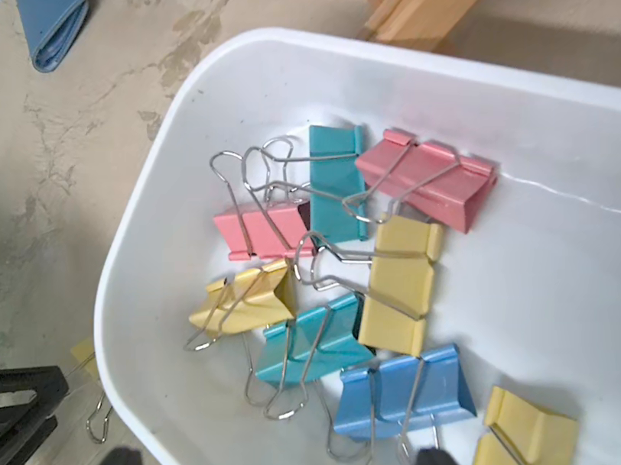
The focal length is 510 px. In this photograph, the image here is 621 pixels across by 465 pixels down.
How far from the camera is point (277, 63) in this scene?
225mm

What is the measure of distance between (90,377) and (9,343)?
0.330ft

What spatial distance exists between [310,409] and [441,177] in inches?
4.48

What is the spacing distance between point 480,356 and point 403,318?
0.104 feet

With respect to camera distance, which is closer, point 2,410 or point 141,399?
point 141,399

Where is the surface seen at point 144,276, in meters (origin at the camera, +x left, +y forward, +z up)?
(0.081, 0.246, -0.019)

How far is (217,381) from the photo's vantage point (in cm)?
25.8

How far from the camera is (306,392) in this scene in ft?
0.797

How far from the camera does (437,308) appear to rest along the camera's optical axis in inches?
8.79

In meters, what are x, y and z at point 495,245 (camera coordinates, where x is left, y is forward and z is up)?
(-0.074, 0.216, -0.004)

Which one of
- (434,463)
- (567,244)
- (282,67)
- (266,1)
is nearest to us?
(434,463)

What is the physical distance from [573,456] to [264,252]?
148 mm

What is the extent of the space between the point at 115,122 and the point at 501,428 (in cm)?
30.4

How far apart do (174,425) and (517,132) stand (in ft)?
0.556

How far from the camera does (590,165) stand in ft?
0.582

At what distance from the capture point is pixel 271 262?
0.864ft

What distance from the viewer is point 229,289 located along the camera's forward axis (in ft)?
0.871

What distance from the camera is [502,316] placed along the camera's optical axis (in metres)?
0.210

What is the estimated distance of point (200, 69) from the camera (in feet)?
0.753

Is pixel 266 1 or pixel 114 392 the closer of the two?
pixel 114 392

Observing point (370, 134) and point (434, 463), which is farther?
point (370, 134)

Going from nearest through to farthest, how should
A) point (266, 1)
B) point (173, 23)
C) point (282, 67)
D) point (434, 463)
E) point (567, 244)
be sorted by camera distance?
point (434, 463), point (567, 244), point (282, 67), point (266, 1), point (173, 23)

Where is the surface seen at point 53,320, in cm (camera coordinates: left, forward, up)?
(18.1, 35.5, -5.7)
